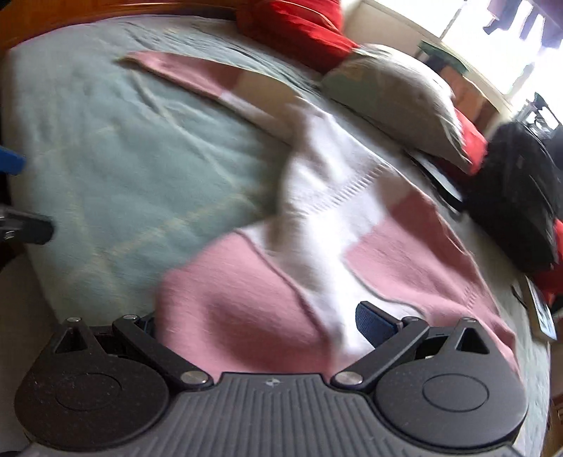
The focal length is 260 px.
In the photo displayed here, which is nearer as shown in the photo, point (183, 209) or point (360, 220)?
point (183, 209)

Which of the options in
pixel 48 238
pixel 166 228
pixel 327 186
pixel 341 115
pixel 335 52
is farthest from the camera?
pixel 335 52

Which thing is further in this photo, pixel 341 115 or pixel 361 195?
pixel 341 115

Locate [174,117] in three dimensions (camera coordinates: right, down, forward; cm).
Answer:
(-12.4, -15.7, 28.9)

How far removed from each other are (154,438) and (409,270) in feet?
0.986

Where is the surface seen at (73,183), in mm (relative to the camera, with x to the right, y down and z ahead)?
(-186, -54, 189)

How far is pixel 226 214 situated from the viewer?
9.18 inches

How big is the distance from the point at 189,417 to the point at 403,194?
0.364 meters

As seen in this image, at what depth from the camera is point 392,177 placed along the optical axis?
33.5cm

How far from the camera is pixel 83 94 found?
255 millimetres

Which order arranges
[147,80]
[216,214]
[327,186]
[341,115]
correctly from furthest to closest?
[341,115], [147,80], [327,186], [216,214]

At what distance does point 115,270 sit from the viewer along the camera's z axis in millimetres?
167

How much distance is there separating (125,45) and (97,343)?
641mm

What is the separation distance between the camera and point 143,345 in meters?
0.068

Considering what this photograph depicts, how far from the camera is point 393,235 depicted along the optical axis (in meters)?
0.298

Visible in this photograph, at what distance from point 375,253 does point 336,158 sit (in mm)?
127

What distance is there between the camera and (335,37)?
0.753 meters

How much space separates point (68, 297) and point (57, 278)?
0.019m

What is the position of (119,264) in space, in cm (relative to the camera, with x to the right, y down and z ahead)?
(-11.3, 1.8, 17.0)

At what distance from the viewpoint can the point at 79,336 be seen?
0.068 meters

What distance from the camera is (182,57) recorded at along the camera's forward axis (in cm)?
37.9

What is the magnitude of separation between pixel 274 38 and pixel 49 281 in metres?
0.950
